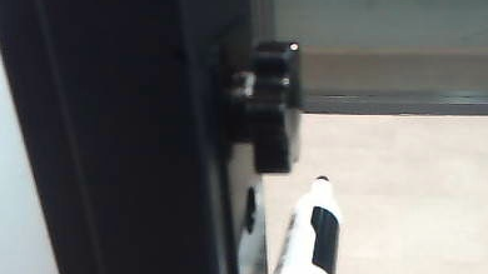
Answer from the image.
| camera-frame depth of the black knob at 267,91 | 9.6 centimeters |
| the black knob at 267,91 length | 2.3 centimeters |
